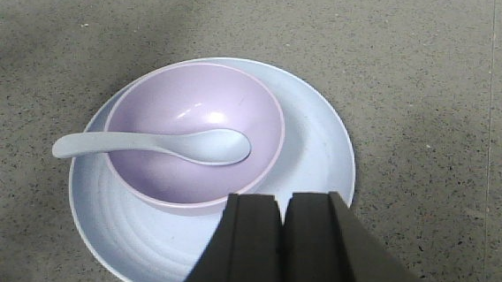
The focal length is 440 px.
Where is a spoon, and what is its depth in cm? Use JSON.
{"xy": [216, 147], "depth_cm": 37.6}
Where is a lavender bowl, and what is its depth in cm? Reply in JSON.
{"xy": [187, 96], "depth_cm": 38.2}
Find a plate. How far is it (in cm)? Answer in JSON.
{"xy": [150, 247], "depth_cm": 32.4}
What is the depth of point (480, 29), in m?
0.53
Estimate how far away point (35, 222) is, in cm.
33.9
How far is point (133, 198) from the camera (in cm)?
34.6
